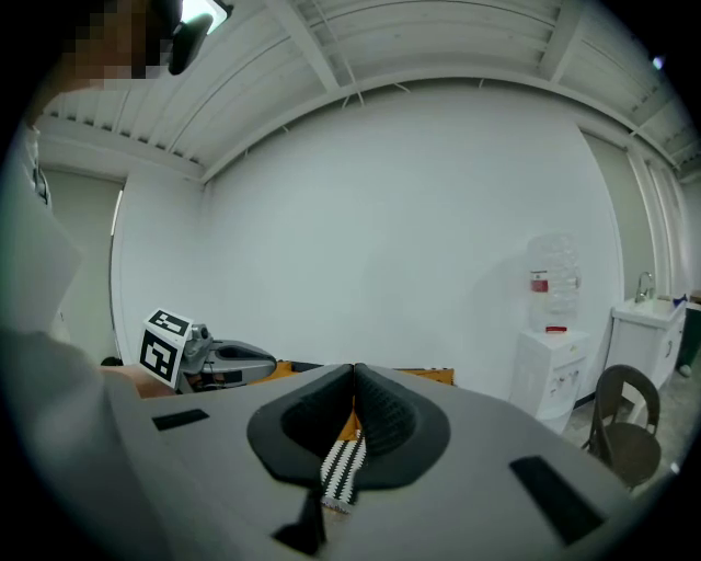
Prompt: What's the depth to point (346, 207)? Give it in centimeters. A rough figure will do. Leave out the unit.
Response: 111

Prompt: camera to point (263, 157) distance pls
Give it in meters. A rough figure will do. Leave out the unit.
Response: 1.41

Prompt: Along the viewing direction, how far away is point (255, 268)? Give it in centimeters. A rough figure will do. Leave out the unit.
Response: 139

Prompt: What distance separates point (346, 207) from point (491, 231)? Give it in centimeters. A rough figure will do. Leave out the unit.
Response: 96

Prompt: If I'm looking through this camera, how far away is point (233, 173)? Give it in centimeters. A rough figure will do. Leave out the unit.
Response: 158

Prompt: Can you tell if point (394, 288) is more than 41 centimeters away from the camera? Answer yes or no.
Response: yes

